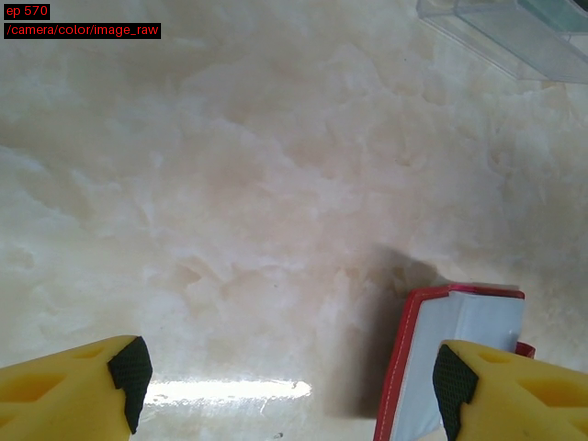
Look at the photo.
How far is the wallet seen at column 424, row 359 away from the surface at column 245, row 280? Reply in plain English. The distance is about 0.12 metres.
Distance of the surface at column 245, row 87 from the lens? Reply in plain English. I'd say 0.18 metres.
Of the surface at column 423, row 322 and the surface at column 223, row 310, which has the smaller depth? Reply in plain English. That's the surface at column 223, row 310.
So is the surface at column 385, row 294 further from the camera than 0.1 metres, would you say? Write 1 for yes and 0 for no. 1
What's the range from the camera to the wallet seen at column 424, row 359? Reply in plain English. Roughly 0.22 metres from the viewpoint.
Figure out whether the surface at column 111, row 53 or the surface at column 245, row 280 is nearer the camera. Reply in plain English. I'd say the surface at column 111, row 53.
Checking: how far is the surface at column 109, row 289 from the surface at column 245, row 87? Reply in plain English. It comes to 0.11 metres.
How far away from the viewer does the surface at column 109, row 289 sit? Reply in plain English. The surface at column 109, row 289 sits about 0.16 metres away.
